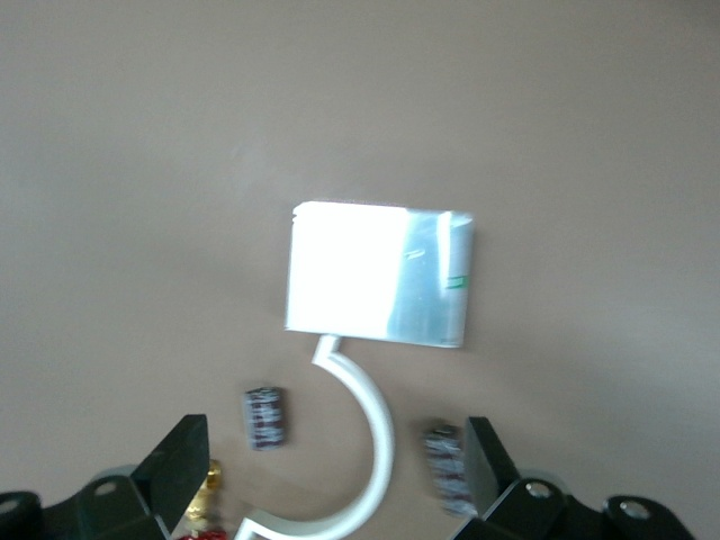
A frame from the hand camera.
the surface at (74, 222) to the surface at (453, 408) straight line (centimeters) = 38.9
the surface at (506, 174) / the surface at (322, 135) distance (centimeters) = 15.7
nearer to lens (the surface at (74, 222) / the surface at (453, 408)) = surface at (453, 408)
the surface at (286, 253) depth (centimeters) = 38.0
